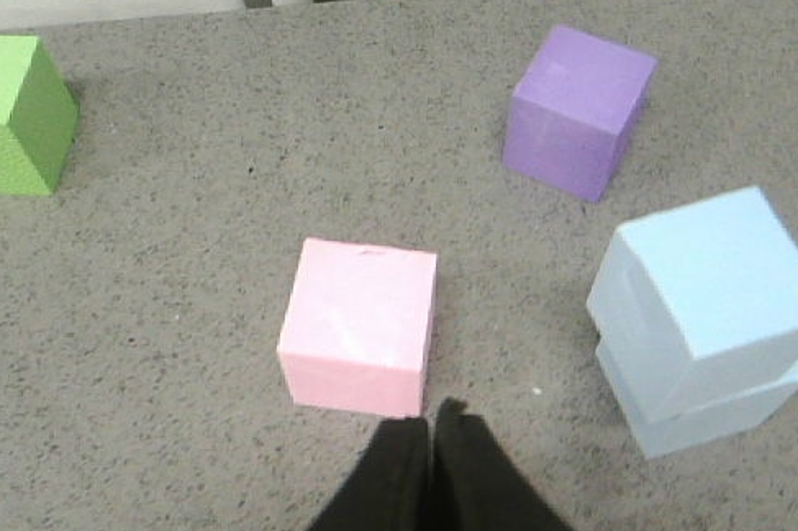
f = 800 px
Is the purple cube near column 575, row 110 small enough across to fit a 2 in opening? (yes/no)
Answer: no
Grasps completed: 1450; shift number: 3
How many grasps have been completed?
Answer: 1450 grasps
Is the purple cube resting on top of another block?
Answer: No, it is sitting directly on the speckled grey surface.
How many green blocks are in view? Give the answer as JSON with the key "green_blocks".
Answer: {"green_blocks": 1}
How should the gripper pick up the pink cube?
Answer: Close the jaws gently on two opposite sides of it and lift straight up.
